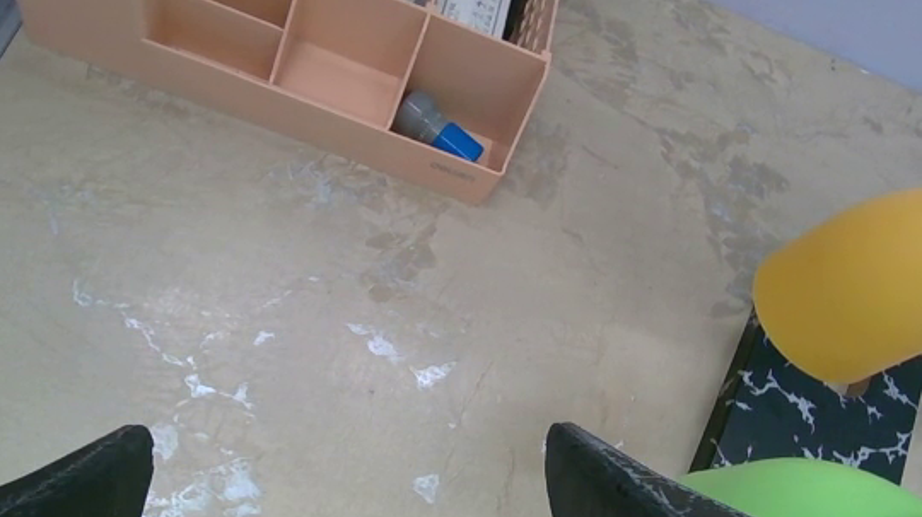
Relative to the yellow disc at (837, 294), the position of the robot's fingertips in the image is lower.
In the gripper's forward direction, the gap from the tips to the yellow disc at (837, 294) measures 142 mm.
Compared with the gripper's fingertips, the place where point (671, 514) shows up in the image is lower.
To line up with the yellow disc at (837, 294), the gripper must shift right.
